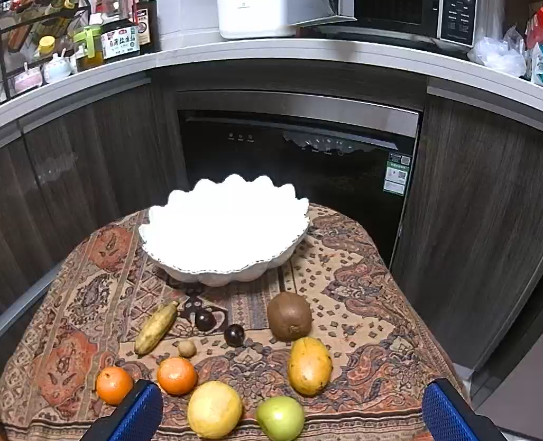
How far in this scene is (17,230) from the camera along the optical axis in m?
0.535

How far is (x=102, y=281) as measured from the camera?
1.691 feet

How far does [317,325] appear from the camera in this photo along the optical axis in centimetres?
41.7

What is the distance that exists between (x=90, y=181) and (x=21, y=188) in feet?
0.601

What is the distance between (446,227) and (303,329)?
40.7cm

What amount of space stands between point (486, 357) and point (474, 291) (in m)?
0.237

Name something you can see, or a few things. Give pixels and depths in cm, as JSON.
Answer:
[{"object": "mango", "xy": [310, 365], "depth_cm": 32.7}, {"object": "small banana", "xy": [156, 328], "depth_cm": 39.9}, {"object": "patterned cloth", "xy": [367, 293], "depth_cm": 46.0}, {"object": "dishwasher", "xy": [298, 161], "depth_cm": 72.0}, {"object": "kiwi", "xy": [290, 316], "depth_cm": 38.0}, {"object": "white scalloped bowl", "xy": [229, 236], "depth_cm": 59.3}]

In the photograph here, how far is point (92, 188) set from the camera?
0.702 metres

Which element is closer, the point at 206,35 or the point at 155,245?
the point at 155,245

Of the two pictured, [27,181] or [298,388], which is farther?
[27,181]

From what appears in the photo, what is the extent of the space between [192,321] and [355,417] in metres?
0.256

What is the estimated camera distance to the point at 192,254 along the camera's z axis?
0.551m

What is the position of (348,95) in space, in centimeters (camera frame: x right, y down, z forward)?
(14.1, -24.6, 58.7)

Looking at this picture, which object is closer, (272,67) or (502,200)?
(502,200)

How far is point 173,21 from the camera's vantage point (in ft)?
2.803

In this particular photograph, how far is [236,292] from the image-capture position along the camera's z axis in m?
0.481

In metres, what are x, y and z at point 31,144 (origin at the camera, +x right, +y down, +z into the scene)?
(-0.490, -0.185, 0.527)

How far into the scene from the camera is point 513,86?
1.268ft
